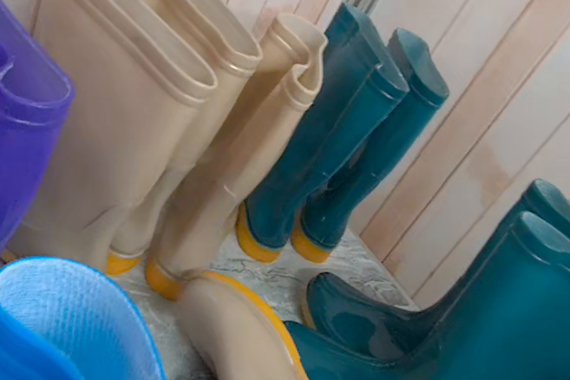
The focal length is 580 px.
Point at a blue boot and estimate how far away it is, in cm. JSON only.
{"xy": [364, 87], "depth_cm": 57.0}
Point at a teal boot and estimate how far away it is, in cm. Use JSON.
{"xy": [324, 217], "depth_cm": 71.8}
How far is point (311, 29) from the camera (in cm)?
55.1
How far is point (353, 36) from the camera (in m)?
0.622
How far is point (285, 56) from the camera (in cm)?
52.6
